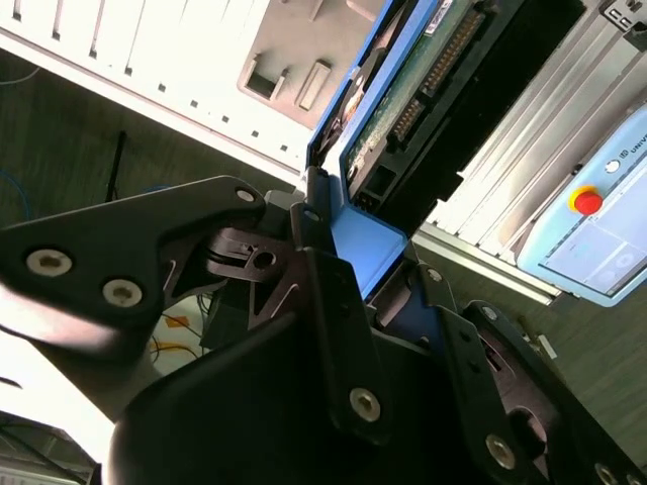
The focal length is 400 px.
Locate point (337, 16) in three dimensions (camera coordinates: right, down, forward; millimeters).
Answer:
(15, -240, 425)

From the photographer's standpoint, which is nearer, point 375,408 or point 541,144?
point 375,408

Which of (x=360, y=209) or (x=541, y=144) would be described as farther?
(x=541, y=144)

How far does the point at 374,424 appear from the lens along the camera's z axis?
65 millimetres

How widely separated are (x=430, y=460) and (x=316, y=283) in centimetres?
4.0

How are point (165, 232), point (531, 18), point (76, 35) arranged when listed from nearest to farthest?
point (165, 232) → point (531, 18) → point (76, 35)

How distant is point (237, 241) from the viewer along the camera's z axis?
10.6cm

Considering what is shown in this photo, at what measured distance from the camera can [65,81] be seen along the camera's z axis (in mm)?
1226

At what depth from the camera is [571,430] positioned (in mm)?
92

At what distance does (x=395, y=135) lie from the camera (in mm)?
127

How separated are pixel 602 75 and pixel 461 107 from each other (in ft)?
1.588

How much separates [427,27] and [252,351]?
0.122 m

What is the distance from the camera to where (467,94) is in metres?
0.117

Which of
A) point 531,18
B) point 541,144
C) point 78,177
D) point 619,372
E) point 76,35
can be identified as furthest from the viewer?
point 619,372

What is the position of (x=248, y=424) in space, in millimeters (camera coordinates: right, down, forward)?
(-11, 28, 61)

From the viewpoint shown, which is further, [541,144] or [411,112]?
[541,144]

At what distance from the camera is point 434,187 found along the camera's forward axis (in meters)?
0.130

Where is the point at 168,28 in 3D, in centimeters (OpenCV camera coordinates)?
(-17.1, -23.4, 43.8)

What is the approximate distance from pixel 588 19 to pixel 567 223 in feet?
0.795

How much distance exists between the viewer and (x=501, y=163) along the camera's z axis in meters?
0.527

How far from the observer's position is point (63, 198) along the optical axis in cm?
143.1

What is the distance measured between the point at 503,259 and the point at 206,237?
1.939 feet

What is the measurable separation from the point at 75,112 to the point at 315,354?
59.17 inches
